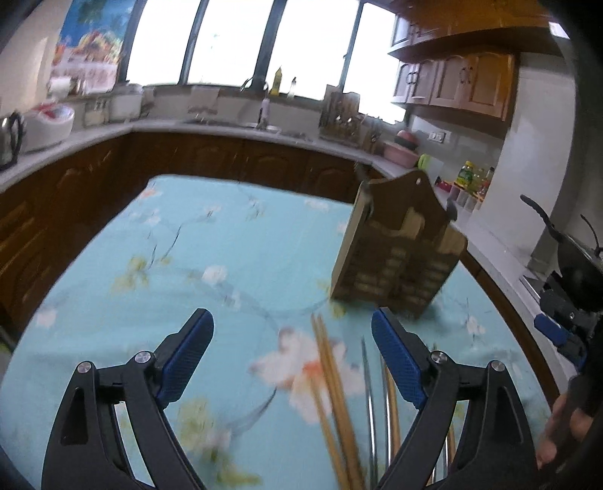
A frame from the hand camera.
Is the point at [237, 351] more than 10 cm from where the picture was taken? Yep.
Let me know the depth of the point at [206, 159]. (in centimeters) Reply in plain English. From where the picture was taken, the point at [206, 159] is about 115.3 cm away.
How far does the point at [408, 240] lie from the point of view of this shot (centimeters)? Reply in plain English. The distance from the camera to the point at [408, 240] is 23.3 cm.
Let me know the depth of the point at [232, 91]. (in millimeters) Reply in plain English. The z-distance from the camera to the point at [232, 91] is 1394 mm.
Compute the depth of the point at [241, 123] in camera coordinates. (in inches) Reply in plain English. From where the picture was taken, the point at [241, 123] is about 59.0 in away.
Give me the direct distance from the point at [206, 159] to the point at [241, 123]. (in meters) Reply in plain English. The point at [206, 159] and the point at [241, 123] are 0.554 m apart.
